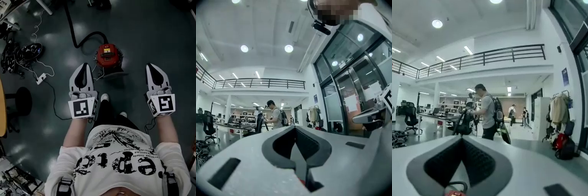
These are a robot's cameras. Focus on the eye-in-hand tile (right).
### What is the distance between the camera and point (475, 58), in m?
4.179 m

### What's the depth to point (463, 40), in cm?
456.4 cm

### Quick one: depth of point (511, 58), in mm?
3795 mm

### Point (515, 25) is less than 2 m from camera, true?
No

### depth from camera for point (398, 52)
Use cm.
437.6 cm

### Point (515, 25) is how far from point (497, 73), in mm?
2953 mm

